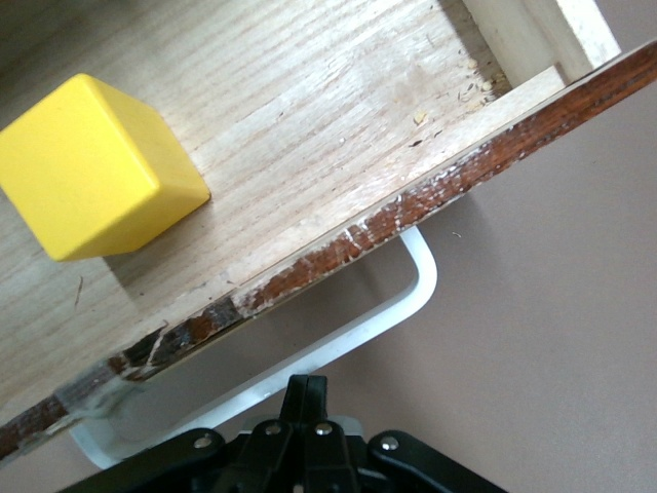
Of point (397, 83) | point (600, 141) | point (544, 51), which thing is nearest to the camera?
point (544, 51)

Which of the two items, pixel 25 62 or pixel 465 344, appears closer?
pixel 25 62

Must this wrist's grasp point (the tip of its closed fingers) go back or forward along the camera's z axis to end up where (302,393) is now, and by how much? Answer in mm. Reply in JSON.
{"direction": "back", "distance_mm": 21}

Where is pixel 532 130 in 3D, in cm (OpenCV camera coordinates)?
(5.5, -3.3, 10.8)

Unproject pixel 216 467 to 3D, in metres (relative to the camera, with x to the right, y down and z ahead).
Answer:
(-0.031, 0.058, 0.106)

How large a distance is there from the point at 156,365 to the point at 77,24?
0.525ft

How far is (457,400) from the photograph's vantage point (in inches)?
11.70

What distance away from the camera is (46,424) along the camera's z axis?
127 millimetres

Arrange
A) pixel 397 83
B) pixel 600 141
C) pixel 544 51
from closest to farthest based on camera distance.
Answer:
pixel 544 51, pixel 397 83, pixel 600 141

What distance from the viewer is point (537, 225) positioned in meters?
0.285

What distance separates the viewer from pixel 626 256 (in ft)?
0.919

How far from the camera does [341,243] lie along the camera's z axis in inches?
4.55

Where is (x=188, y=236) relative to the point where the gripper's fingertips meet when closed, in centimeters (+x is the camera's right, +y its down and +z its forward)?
(-5.8, -6.9, 2.5)

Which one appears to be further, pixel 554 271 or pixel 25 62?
pixel 554 271

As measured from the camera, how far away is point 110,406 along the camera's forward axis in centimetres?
13.0

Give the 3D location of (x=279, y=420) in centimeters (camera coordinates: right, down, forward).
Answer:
(-1.6, 5.2, 12.1)

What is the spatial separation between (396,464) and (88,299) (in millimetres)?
169

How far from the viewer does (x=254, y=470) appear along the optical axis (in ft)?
0.307

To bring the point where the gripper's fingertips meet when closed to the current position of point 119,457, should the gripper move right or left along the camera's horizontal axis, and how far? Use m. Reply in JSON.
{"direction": "left", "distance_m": 0.079}

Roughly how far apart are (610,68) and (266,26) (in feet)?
0.448

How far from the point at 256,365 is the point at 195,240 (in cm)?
15.4

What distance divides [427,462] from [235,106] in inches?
6.32

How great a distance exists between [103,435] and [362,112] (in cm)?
18.0

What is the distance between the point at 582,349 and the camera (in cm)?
28.7

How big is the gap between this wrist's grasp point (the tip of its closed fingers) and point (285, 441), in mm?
52

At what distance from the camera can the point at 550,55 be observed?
135 mm

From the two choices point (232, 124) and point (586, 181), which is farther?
point (586, 181)
